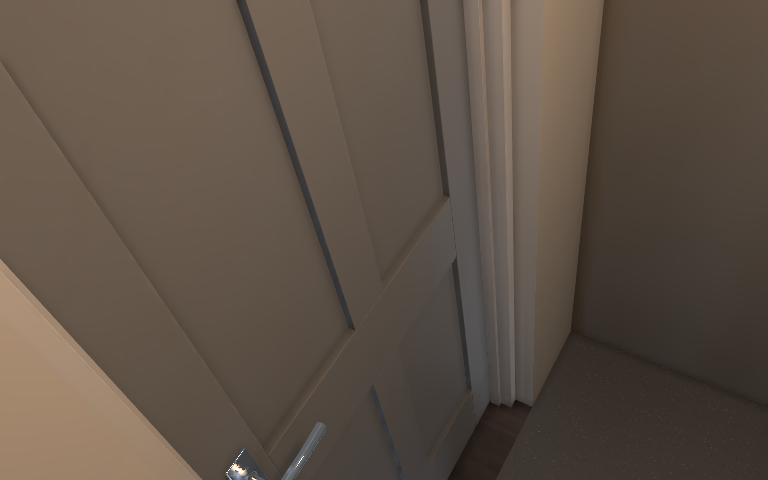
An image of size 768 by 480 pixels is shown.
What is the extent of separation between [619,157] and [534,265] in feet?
1.064

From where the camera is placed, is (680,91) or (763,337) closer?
(680,91)

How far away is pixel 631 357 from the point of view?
2.126 metres

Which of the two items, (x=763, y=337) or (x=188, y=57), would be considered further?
(x=763, y=337)

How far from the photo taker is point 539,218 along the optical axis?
4.734 ft

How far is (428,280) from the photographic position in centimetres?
134.3

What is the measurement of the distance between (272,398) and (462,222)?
0.575 meters

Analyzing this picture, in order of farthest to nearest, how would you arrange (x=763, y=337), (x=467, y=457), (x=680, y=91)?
(x=467, y=457) > (x=763, y=337) > (x=680, y=91)

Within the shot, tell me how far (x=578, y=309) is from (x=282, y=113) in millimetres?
1543

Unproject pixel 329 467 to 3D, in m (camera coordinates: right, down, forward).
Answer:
(-0.099, 0.414, 1.258)

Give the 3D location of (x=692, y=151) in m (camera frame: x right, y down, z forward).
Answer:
(0.659, -0.189, 1.476)

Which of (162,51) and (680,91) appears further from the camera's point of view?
(680,91)

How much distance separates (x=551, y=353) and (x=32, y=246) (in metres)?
1.721

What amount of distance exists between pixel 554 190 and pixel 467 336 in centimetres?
43.0

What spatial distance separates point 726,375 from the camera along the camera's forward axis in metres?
1.962

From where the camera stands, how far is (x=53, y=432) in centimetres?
49.1

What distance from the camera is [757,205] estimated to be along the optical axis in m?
1.487

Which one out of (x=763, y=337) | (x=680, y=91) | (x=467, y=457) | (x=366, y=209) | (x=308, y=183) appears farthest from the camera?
(x=467, y=457)

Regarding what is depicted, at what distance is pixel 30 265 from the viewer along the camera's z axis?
0.569 m

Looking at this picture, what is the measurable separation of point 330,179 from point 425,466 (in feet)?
3.454

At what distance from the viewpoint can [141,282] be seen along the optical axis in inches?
26.89

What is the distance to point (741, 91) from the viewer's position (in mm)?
1318

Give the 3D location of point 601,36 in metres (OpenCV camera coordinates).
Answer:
(0.438, -0.410, 1.393)
